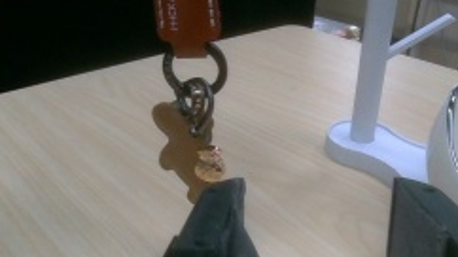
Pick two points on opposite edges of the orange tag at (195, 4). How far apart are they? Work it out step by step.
Physical span ≈ 2.2 cm
Opposite edges: (157, 8), (217, 3)
Span in pixels = √((217 − 157)² + (8 − 3)²) = 60 px
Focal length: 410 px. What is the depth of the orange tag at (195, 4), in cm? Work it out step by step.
Depth = focal length × physical span ÷ span in pixels = 410 × 2.2 ÷ 60 = 15.0 cm
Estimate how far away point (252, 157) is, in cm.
33.3
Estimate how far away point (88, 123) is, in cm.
36.9
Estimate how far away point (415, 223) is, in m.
0.09
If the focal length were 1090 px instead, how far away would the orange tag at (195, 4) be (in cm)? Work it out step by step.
Depth = focal length × physical span ÷ span in pixels = 1090 × 2.2 ÷ 60 = 40.0 cm
